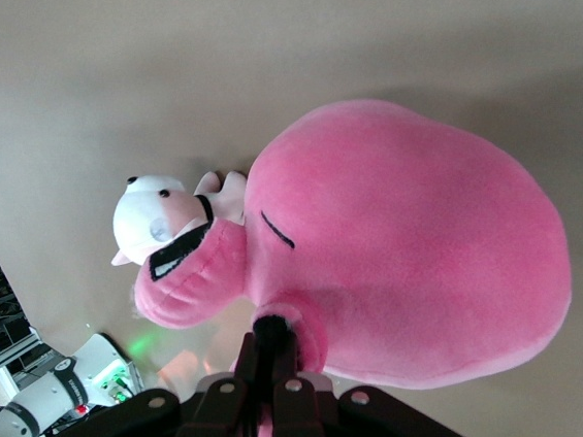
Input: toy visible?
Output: Yes
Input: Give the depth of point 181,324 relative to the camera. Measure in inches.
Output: I'd say 6.8 inches.
